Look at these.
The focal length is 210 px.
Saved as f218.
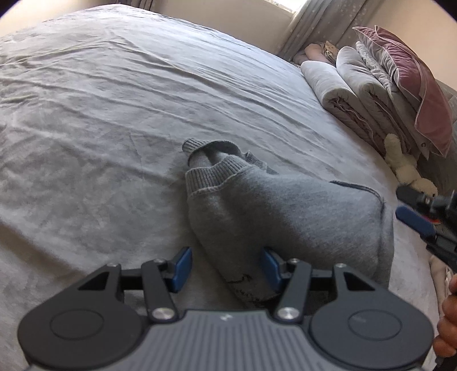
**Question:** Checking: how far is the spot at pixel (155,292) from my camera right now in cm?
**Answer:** 7.1 centimetres

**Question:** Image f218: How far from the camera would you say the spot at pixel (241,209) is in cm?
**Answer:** 14.4 centimetres

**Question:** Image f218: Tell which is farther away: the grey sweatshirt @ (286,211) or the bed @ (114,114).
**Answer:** the bed

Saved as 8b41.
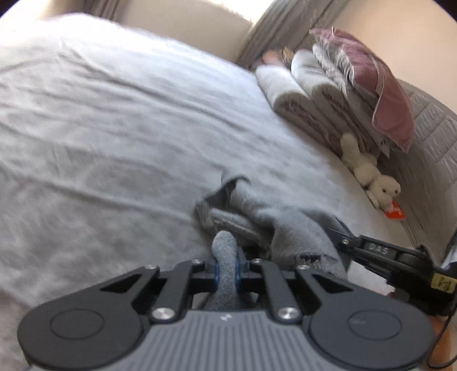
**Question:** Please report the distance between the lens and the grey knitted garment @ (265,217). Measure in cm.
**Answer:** 16.6 centimetres

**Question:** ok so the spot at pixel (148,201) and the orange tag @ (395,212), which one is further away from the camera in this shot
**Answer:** the orange tag @ (395,212)

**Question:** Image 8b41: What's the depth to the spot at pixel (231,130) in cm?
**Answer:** 40.1 centimetres

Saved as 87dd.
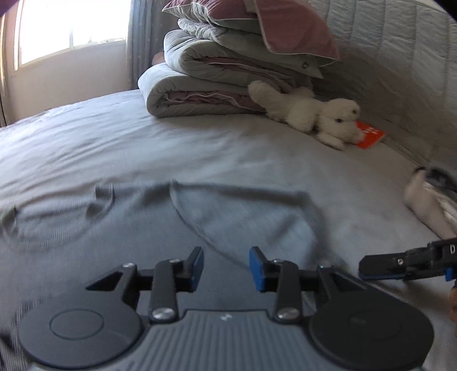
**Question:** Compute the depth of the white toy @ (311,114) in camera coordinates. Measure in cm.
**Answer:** 46.4 centimetres

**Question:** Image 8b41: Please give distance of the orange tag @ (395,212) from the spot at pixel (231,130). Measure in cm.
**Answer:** 69.9 centimetres

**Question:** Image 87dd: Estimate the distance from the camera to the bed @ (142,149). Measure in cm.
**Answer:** 37.1 centimetres

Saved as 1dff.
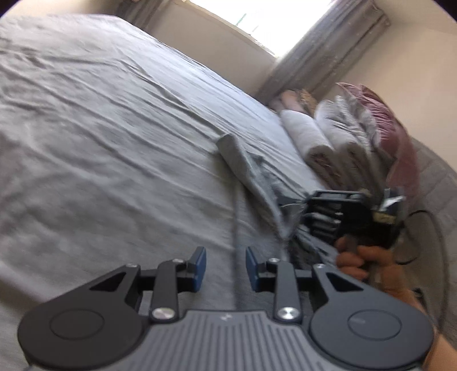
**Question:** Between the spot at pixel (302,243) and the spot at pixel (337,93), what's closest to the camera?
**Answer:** the spot at pixel (302,243)

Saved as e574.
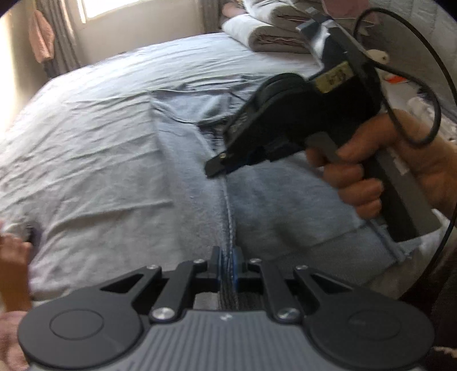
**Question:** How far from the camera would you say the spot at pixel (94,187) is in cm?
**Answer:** 28.3 centimetres

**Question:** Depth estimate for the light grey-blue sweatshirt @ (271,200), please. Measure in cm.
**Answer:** 23.9 centimetres

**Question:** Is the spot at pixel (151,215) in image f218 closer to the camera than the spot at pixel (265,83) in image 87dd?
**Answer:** yep

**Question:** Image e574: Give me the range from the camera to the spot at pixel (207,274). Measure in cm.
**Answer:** 9.7 centimetres

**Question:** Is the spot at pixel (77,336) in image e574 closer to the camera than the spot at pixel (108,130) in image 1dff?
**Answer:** yep

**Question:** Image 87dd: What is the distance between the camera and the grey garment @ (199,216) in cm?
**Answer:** 23.2 centimetres

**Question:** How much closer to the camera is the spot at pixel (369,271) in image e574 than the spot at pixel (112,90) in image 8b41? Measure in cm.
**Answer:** 12.7 centimetres

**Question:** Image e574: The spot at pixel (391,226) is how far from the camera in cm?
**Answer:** 12.7 centimetres

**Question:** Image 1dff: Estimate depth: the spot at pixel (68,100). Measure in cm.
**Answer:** 18.8 centimetres

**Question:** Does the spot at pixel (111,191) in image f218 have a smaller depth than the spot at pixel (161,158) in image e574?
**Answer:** yep

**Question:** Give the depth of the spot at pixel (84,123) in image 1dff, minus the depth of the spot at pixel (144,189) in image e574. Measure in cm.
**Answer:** -8.7 centimetres

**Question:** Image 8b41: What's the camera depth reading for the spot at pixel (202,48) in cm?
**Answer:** 183.2 centimetres

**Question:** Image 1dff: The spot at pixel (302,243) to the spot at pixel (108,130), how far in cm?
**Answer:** 29.5 centimetres

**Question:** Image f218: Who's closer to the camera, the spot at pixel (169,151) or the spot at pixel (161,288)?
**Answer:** the spot at pixel (161,288)

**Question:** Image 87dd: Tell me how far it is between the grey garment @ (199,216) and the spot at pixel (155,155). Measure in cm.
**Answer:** 18.0 centimetres

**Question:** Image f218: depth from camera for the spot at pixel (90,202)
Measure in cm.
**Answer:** 14.6 centimetres

